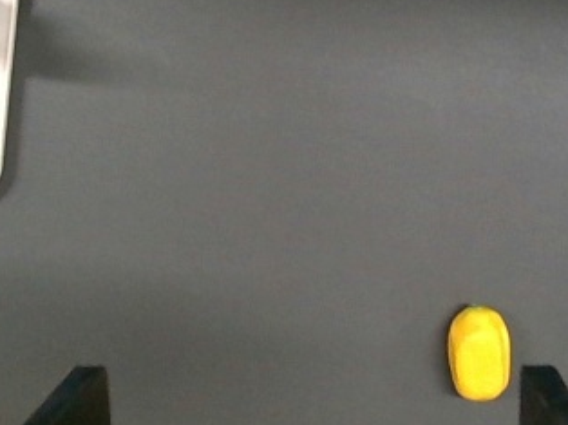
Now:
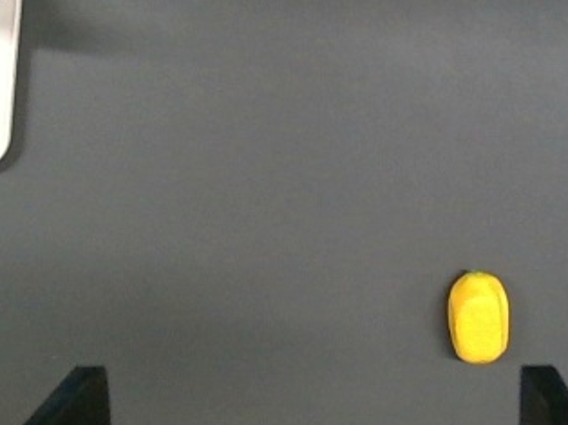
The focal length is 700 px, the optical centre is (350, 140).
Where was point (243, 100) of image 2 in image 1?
[239, 130]
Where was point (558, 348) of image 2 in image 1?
hidden
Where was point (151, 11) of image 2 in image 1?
[146, 40]
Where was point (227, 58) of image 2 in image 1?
[223, 88]
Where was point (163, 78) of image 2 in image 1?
[159, 108]
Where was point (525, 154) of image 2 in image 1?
[526, 186]
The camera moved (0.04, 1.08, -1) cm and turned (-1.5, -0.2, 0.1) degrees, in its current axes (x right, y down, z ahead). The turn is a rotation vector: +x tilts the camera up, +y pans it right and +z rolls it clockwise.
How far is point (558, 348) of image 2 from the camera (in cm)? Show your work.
Same point in image 1: hidden, so can't triangulate
Depth by eye ≈ 63.9 cm
